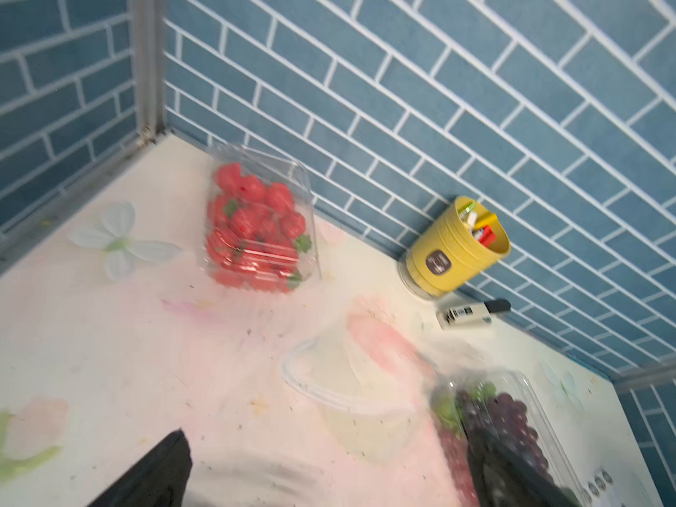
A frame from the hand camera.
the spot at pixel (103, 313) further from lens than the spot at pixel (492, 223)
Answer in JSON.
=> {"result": false}
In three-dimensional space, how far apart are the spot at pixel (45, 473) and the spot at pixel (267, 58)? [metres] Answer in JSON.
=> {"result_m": 0.482}
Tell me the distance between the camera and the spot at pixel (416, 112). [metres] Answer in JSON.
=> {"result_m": 0.410}
